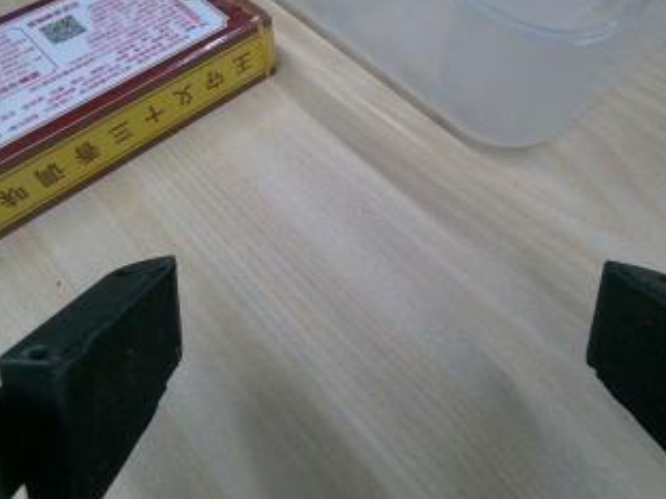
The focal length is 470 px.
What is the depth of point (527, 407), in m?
0.12
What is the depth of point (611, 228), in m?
0.14
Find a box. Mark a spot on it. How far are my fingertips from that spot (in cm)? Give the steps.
Where the fingertips would meet: at (374, 278), depth ≈ 11.2 cm
Box: at (39, 97), depth ≈ 13.3 cm
Forward = object depth - fingertip depth = 13.3 - 11.2 = 2.1 cm
Right of the fingertips ≈ -9.4 cm
Down from the fingertips ≈ -5.0 cm
Total distance = sqrt(forward^2 + right^2 + down^2) = sqrt(2.1^2 + (-9.4)^2 + (-5.0)^2) = 10.9 cm
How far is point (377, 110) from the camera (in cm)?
16.3
